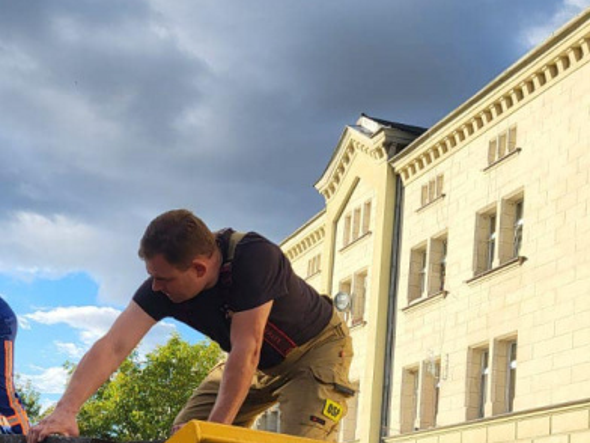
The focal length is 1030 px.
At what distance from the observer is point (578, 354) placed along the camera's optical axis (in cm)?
1782

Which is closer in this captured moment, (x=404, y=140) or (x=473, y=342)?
(x=473, y=342)

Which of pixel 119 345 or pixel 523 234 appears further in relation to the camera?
pixel 523 234

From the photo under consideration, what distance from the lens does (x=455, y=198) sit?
912 inches

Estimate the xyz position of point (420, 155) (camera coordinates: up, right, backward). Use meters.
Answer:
(1.47, 2.86, -24.94)

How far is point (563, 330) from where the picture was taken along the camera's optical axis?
60.1 ft

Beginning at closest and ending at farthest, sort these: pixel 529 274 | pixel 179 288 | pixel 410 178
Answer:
pixel 179 288 < pixel 529 274 < pixel 410 178

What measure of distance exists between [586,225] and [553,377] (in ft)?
8.74

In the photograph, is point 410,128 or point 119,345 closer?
point 119,345

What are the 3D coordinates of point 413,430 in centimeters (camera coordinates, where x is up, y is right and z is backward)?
(-461, 260, -2290)

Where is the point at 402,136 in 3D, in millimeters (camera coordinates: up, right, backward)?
(2077, 2636, -26906)

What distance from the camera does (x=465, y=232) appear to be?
22.3 metres

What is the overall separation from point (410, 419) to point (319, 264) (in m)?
7.97

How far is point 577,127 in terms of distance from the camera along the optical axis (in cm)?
1947

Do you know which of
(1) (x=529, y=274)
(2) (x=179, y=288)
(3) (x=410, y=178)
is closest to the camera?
(2) (x=179, y=288)

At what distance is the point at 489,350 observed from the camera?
2056 centimetres

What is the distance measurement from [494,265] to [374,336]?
4.84m

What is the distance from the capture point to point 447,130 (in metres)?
23.8

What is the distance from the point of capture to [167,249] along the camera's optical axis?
12.3ft

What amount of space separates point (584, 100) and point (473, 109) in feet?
11.8

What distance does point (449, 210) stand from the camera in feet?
76.6

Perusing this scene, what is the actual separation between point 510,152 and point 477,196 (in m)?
1.41

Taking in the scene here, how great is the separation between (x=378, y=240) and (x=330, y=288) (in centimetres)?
345
